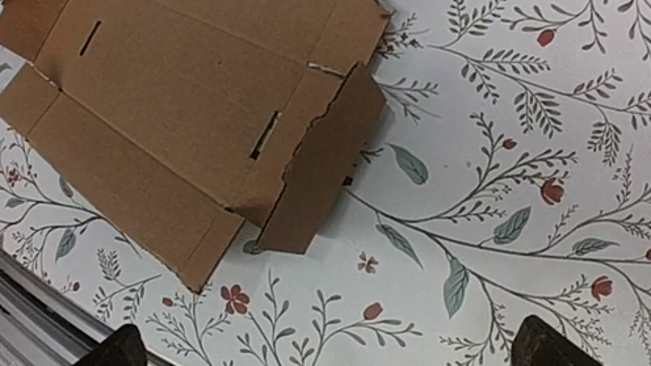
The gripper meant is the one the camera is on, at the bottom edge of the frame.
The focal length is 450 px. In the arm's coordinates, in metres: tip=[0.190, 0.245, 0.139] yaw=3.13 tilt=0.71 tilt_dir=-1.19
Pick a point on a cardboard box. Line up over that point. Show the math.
Cardboard box: at (200, 93)
Going straight down, the gripper lands at: (409, 276)
Offset right in the picture: about -0.120 m
Offset up in the picture: about 0.106 m
Picture right, in the arm's axes = (cos(yaw), sin(yaw)) = (cos(3.13), sin(3.13)) = (-1.000, 0.012)
Picture up, in the arm's axes = (-sin(yaw), cos(yaw)) = (-0.012, -1.000)
Move = offset right * picture right + offset up * picture up = -0.120 * (-1.000, 0.012) + 0.106 * (-0.012, -1.000) = (0.119, -0.107) m
Target = tip + move = (0.190, 0.245) + (0.119, -0.107) = (0.309, 0.138) m
Distance to move = sqrt(0.119^2 + (-0.107)^2) = 0.160 m
Lined up before the move (within 0.02 m)? 0.160 >= 0.02, so no
